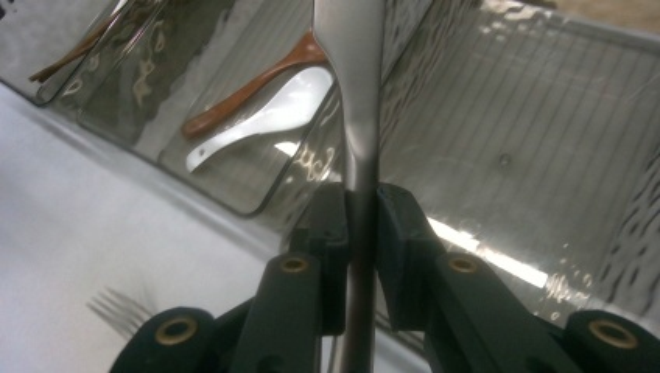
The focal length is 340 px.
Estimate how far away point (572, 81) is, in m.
0.238
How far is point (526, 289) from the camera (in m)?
0.203
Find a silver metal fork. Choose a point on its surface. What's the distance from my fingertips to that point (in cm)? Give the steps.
Where the fingertips would meet: pixel (356, 206), depth ≈ 11.2 cm
Silver metal fork: pixel (115, 306), depth ≈ 25.6 cm
Forward = object depth - fingertip depth = 25.6 - 11.2 = 14.4 cm
Right of the fingertips ≈ -17.2 cm
Down from the fingertips ≈ 8.5 cm
Total distance = sqrt(forward^2 + right^2 + down^2) = sqrt(14.4^2 + (-17.2)^2 + 8.5^2) = 24.0 cm
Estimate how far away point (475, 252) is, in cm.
21.5
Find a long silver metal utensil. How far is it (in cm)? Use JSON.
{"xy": [349, 19], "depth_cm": 8.8}
